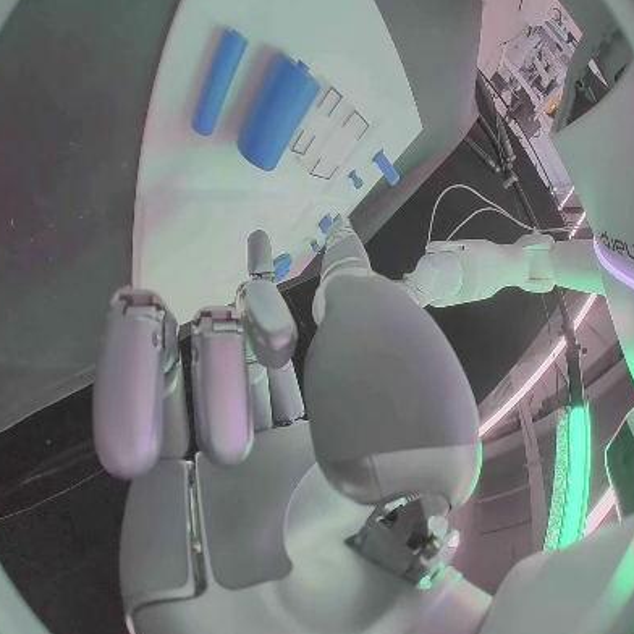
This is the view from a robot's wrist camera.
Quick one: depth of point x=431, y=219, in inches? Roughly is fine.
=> Estimated at 28 inches.
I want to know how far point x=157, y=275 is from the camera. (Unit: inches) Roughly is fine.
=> I'd estimate 7 inches.
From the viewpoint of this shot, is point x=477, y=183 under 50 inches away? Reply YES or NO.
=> YES
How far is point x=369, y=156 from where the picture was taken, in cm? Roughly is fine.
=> Looks like 27 centimeters.
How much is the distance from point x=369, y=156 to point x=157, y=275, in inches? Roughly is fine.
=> Somewhere around 12 inches.
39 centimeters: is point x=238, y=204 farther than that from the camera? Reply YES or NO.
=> NO
